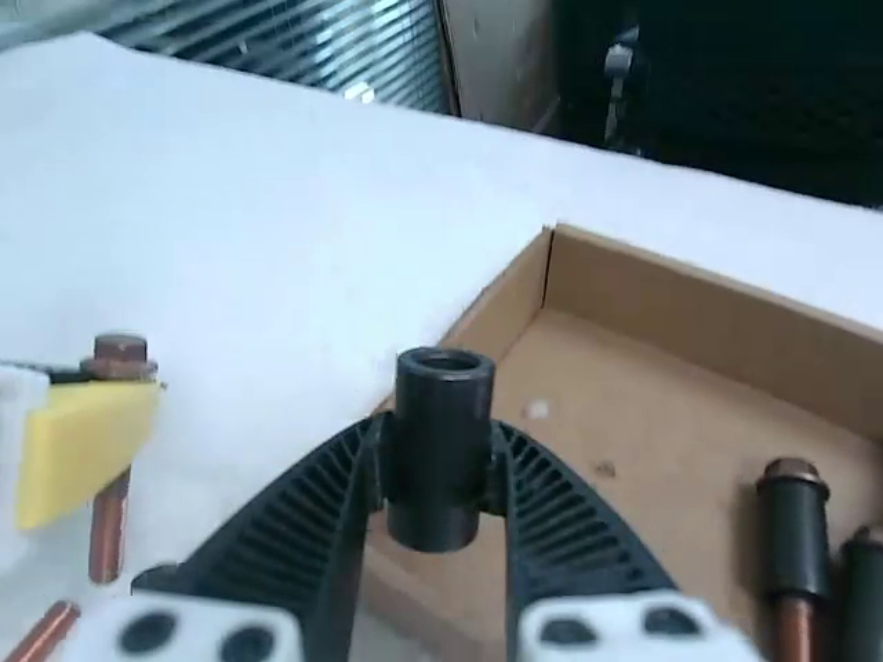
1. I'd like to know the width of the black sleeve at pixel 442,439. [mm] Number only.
19
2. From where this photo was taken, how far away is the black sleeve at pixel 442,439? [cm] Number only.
11.7
